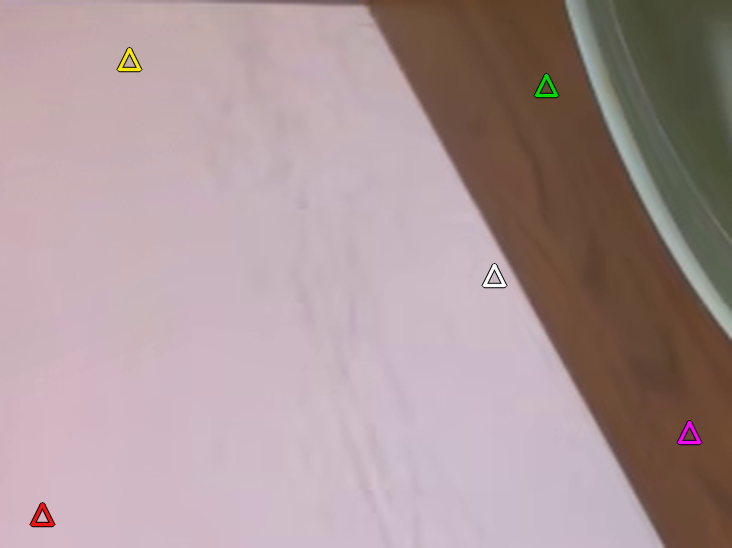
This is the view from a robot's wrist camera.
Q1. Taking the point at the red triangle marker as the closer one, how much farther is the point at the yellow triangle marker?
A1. 283mm

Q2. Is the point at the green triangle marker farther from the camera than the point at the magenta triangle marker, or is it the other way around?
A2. the point at the green triangle marker

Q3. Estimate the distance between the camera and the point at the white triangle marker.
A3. 689mm

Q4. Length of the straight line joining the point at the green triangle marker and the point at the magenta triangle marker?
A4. 250mm

